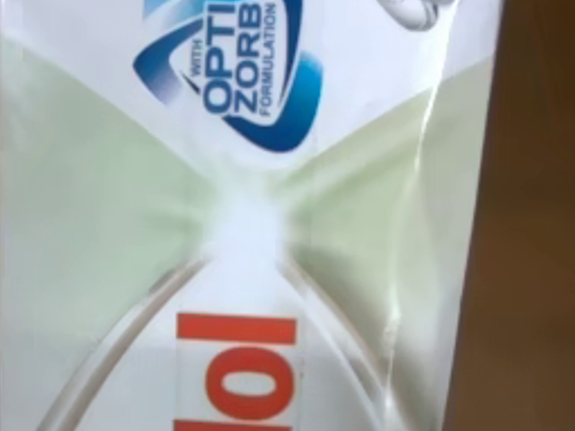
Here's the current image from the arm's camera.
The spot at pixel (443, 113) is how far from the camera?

Somewhere near 0.073 m.

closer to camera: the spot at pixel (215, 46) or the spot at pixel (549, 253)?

The spot at pixel (215, 46) is in front.

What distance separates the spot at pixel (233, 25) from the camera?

Depth: 0.072 m.

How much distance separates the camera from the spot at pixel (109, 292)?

0.073 m.

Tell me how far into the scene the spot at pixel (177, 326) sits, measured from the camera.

It's 0.073 m away.

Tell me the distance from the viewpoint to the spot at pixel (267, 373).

It's about 0.074 m away.

